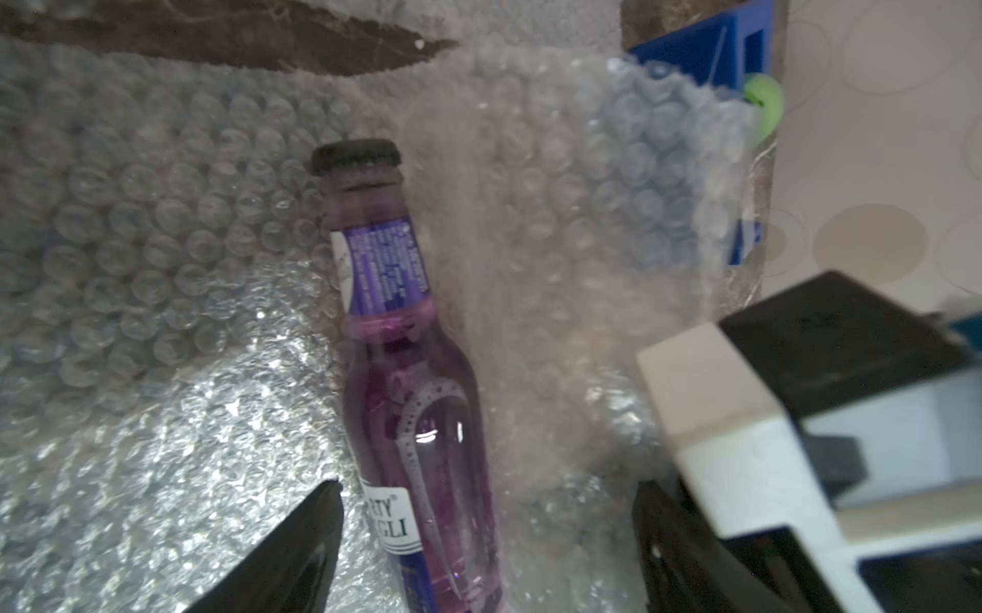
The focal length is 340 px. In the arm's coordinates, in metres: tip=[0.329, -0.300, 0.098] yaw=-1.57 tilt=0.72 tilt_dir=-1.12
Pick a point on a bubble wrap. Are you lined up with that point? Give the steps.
Bubble wrap: pixel (175, 350)
Going straight down, the gripper lands at: (434, 451)
Gap right in the image ≈ -0.065 m
Gap up in the image ≈ 0.033 m
Image right, in the arm's axes = (cos(yaw), sin(yaw)) = (cos(-1.57), sin(-1.57)) = (0.001, -1.000)
Image up, in the arm's axes = (-sin(yaw), cos(yaw)) = (1.000, 0.001)
Move = gap right * image right + gap up * image up = -0.065 * (0.001, -1.000) + 0.033 * (1.000, 0.001) = (0.033, 0.065) m
Target = tip + move = (0.329, -0.300) + (0.033, 0.065) = (0.362, -0.235) m
Distance to move = sqrt(0.033^2 + 0.065^2) = 0.073 m
Lined up (within 0.02 m)? 0.073 >= 0.02, so no
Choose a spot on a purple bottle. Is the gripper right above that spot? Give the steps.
Purple bottle: pixel (410, 390)
Going straight down, the gripper lands at: (434, 451)
Gap right in the image ≈ -0.005 m
Gap up in the image ≈ 0.020 m
Image right, in the arm's axes = (cos(yaw), sin(yaw)) = (cos(-1.57), sin(-1.57)) = (0.001, -1.000)
Image up, in the arm's axes = (-sin(yaw), cos(yaw)) = (1.000, 0.001)
Move = gap right * image right + gap up * image up = -0.005 * (0.001, -1.000) + 0.020 * (1.000, 0.001) = (0.020, 0.005) m
Target = tip + move = (0.329, -0.300) + (0.020, 0.005) = (0.349, -0.295) m
Distance to move = sqrt(0.020^2 + 0.005^2) = 0.021 m
Lined up (within 0.02 m)? 0.021 >= 0.02, so no
